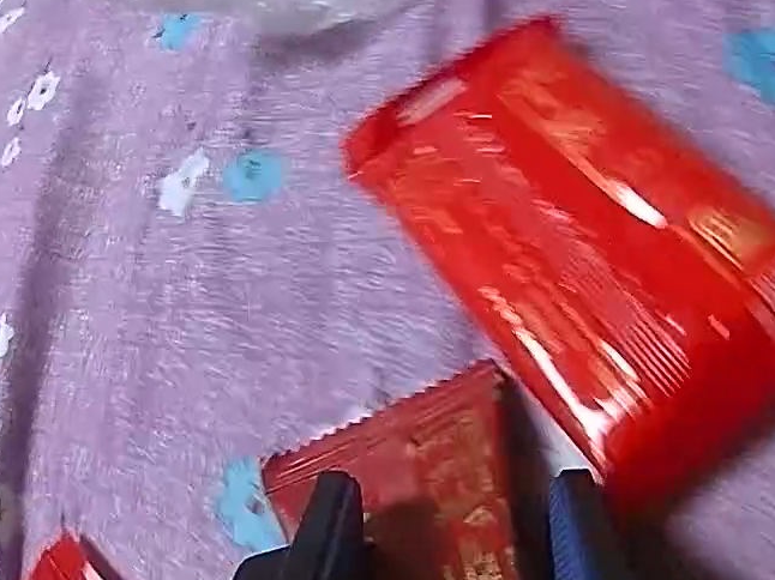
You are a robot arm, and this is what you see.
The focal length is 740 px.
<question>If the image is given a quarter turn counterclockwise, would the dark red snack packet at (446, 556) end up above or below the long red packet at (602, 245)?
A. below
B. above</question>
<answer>A.</answer>
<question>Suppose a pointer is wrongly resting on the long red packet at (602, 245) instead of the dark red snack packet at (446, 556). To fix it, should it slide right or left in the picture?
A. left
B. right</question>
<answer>A.</answer>
